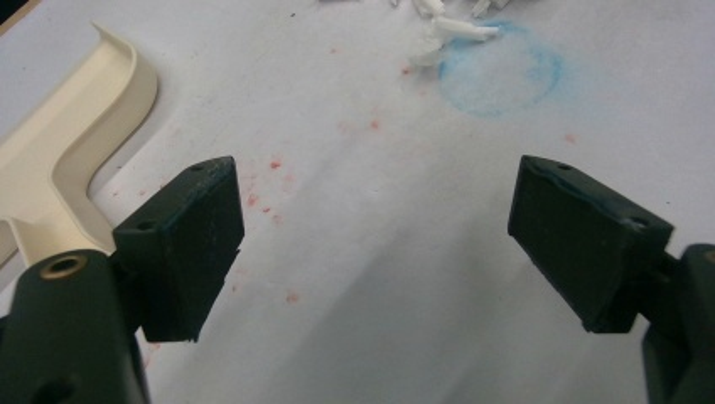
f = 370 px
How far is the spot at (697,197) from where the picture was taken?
It's roughly 10.4 cm from the lens.
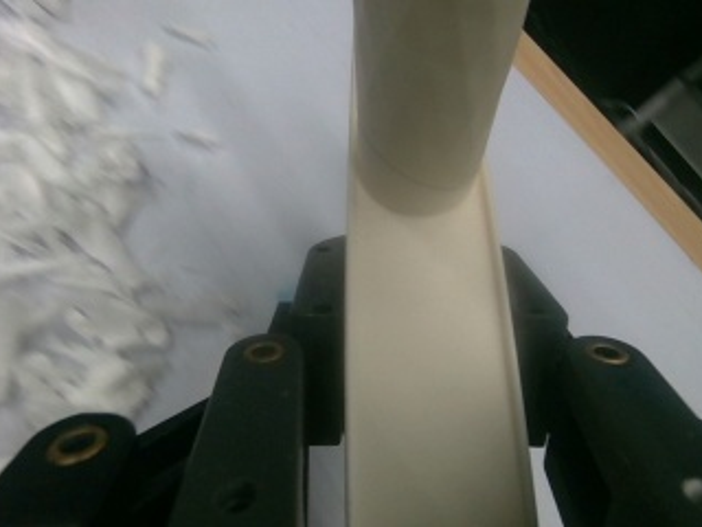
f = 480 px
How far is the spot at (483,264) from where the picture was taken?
It's roughly 8.5 cm from the lens.
